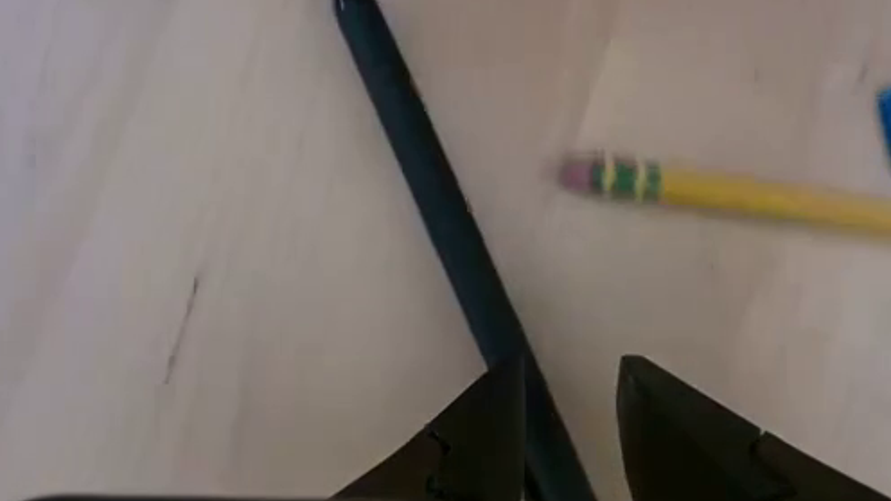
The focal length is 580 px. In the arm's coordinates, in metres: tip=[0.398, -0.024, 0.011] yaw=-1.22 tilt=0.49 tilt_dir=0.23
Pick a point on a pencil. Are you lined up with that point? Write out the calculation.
Pencil: pixel (622, 178)
Going straight down, the gripper lands at: (545, 381)
Offset right in the picture ≈ 0.017 m
Offset up in the picture ≈ 0.043 m
Picture right, in the arm's axes = (cos(yaw), sin(yaw)) = (cos(-1.22), sin(-1.22)) = (0.344, -0.939)
Picture up, in the arm's axes = (-sin(yaw), cos(yaw)) = (0.939, 0.344)
Move = offset right × picture right + offset up × picture up = 0.017 × (0.344, -0.939) + 0.043 × (0.939, 0.344) = (0.046, -0.001) m
Goal = tip + move = (0.398, -0.024) + (0.046, -0.001) = (0.444, -0.025) m
Distance to move = √(0.046² + (-0.001)²) = 0.046 m
Lined up (within 0.02 m)? 0.046 ≥ 0.02, so no
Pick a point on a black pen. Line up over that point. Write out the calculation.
Black pen: pixel (561, 498)
Going straight down, the gripper lands at: (545, 381)
Offset right in the picture ≈ 0.002 m
Offset up in the picture ≈ -0.023 m
Picture right, in the arm's axes = (cos(yaw), sin(yaw)) = (cos(-1.22), sin(-1.22)) = (0.344, -0.939)
Picture up, in the arm's axes = (-sin(yaw), cos(yaw)) = (0.939, 0.344)
Move = offset right × picture right + offset up × picture up = 0.002 × (0.344, -0.939) + (-0.023) × (0.939, 0.344) = (-0.021, -0.010) m
Goal = tip + move = (0.398, -0.024) + (-0.021, -0.010) = (0.377, -0.034) m
Distance to move = √((-0.021)² + (-0.010)²) = 0.023 m
Lined up already (within 0.02 m)? 0.023 ≥ 0.02, so no
